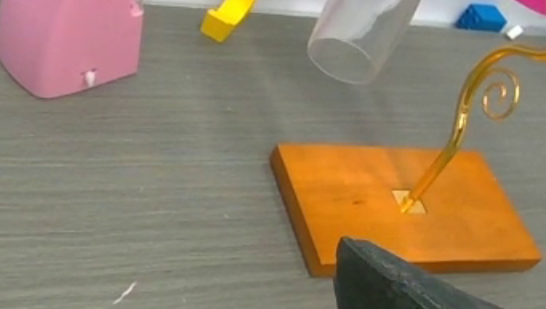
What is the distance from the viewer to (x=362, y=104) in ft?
2.331

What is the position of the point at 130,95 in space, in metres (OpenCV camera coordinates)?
(-0.126, -0.052, 0.598)

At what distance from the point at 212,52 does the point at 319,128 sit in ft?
0.421

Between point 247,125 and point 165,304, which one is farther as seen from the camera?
point 247,125

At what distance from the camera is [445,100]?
76.9 centimetres

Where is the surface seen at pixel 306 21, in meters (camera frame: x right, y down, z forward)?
(0.033, -0.145, 0.775)

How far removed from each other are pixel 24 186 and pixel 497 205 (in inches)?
16.07

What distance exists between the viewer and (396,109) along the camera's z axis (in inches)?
28.56

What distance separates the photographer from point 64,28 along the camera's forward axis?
1.705ft

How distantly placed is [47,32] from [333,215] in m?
0.268

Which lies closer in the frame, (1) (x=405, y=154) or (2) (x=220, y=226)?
(2) (x=220, y=226)

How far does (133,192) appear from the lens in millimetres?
527

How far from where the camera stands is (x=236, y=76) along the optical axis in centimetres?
67.0

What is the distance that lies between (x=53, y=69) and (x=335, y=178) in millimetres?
249

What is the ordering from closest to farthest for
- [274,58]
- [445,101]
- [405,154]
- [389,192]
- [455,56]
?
[389,192] → [405,154] → [274,58] → [445,101] → [455,56]

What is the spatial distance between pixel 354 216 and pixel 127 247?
187 mm

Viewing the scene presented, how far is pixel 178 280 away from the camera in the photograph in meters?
0.489

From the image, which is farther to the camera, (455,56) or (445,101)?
(455,56)

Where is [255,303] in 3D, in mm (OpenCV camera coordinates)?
(-14, 107, 503)

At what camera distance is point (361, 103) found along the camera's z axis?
28.03 inches

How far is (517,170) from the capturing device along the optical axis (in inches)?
28.72

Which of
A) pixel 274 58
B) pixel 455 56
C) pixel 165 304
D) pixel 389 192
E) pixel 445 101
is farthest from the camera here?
pixel 455 56

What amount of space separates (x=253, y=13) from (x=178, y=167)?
25.3 centimetres
